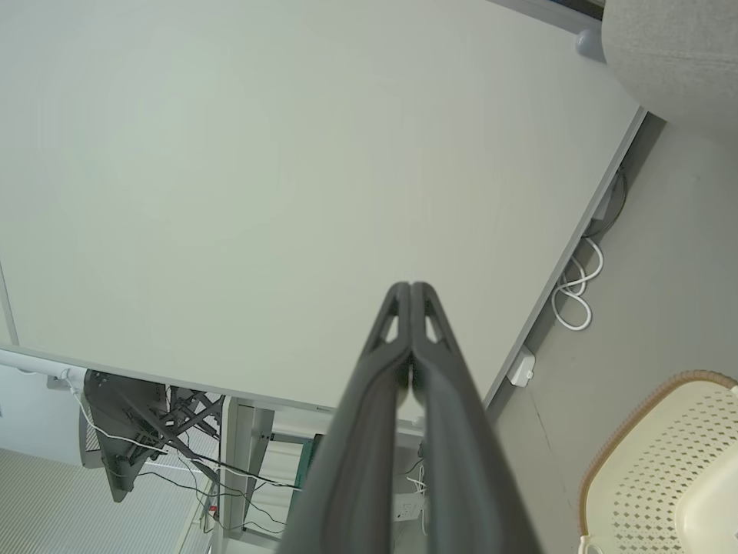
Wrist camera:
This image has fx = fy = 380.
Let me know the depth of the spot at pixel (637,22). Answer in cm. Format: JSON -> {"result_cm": 27.1}
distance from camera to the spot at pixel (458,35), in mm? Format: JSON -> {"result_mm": 586}
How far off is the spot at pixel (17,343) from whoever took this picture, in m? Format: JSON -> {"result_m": 0.957}
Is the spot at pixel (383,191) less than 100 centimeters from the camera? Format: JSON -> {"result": true}
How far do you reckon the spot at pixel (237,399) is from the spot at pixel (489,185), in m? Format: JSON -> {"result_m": 0.991}
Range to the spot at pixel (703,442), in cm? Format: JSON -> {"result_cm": 40.2}
